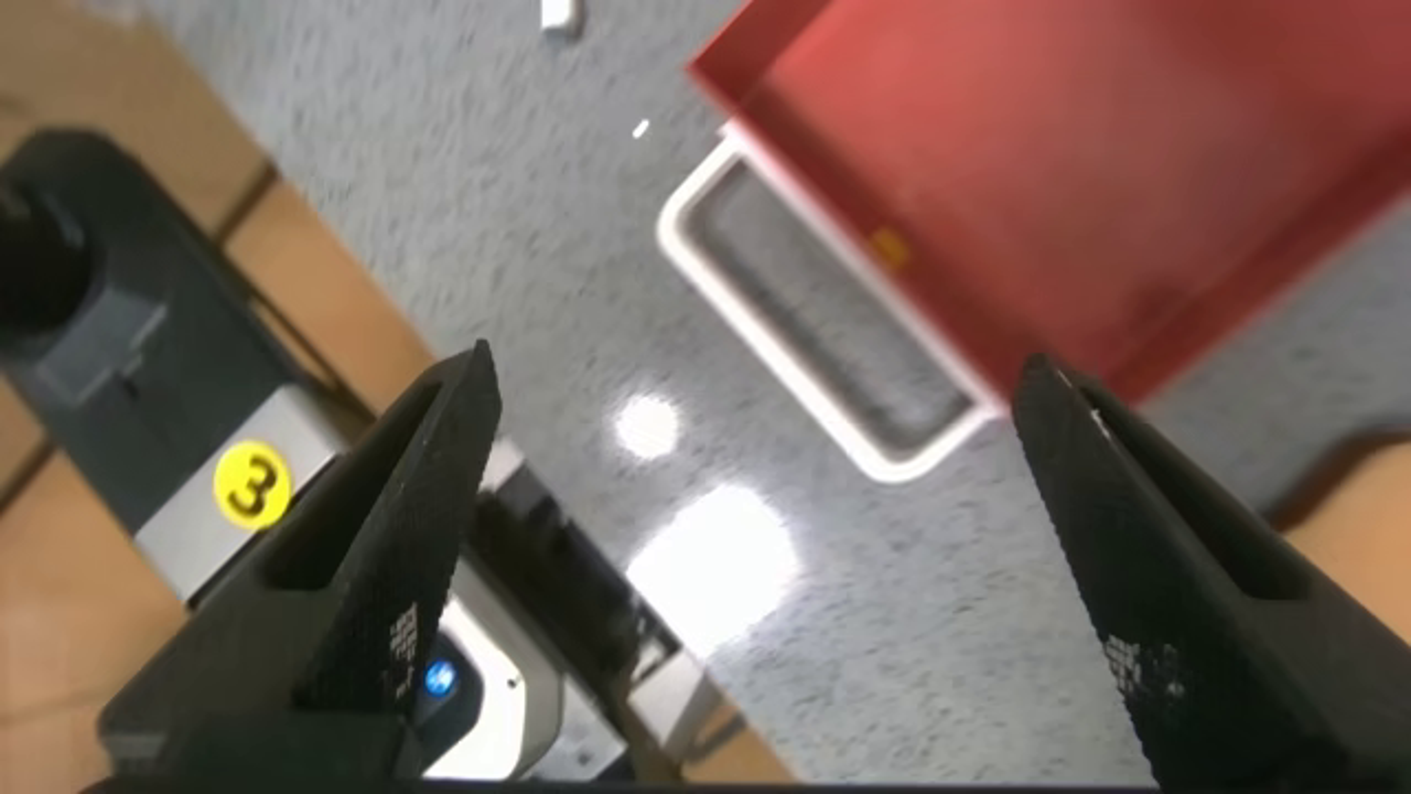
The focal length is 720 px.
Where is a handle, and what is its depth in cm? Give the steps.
Position in the image: (894, 464)
Opposite edges: (691, 177), (948, 453)
Size in pixels = sqrt((948 - 691)^2 + (453 - 177)^2) = 377 px
True size: about 14.9 cm
Distance = focal length * true size / size in pixels = 720 * 14.9 / 377 = 28.5 cm
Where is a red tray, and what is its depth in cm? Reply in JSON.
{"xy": [1094, 164], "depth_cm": 28.4}
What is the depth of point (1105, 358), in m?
0.288
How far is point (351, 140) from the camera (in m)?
0.356
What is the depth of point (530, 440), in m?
0.349
